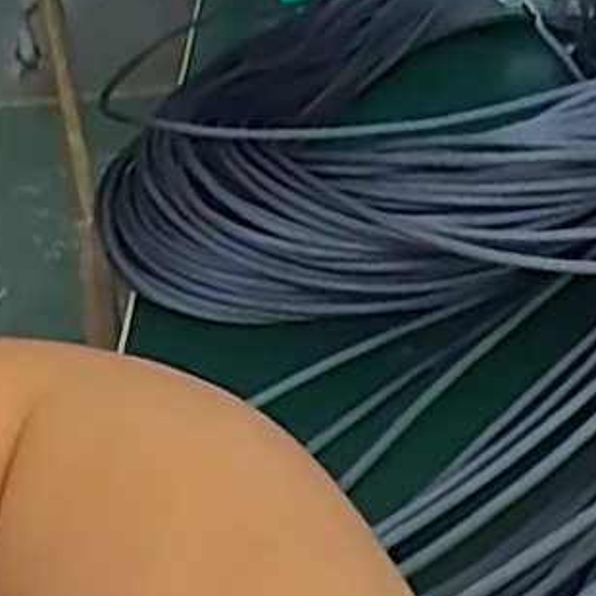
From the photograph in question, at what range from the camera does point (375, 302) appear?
468mm

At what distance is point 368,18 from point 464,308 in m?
0.380

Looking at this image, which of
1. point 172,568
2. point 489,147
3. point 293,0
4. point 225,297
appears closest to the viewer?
point 172,568

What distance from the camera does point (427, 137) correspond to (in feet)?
1.465

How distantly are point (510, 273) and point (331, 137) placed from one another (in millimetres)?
89

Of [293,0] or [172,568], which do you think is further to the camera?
[293,0]

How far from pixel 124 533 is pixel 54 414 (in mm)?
50

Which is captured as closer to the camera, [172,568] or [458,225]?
[172,568]

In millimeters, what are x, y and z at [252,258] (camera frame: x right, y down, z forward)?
(-17, -15, 462)

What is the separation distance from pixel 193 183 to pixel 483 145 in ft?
0.408

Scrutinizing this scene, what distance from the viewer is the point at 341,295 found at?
1.521ft

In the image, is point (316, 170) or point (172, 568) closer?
point (172, 568)

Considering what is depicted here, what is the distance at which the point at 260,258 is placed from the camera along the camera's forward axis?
0.461m

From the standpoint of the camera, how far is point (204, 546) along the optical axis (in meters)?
0.249

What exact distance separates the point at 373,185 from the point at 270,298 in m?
0.072

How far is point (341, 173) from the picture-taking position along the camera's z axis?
44.4 centimetres

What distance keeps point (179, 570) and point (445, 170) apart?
21.9cm

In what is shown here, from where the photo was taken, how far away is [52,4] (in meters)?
1.381

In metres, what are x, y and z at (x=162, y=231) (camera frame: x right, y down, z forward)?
(-0.057, -0.028, 0.501)

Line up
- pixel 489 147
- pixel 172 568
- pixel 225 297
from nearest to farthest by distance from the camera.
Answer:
pixel 172 568, pixel 489 147, pixel 225 297

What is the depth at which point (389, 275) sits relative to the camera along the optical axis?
1.487 feet

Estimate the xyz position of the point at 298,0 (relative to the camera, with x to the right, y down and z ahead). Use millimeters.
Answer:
(0, -224, 881)

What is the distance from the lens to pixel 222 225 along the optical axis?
0.464 metres
